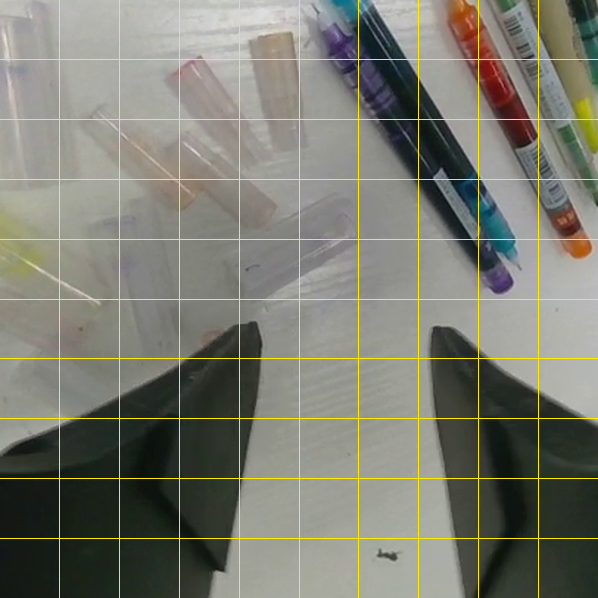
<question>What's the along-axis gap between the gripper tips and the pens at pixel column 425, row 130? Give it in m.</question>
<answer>0.071</answer>
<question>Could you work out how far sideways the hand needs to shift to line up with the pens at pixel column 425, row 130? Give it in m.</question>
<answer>0.025 to the right</answer>
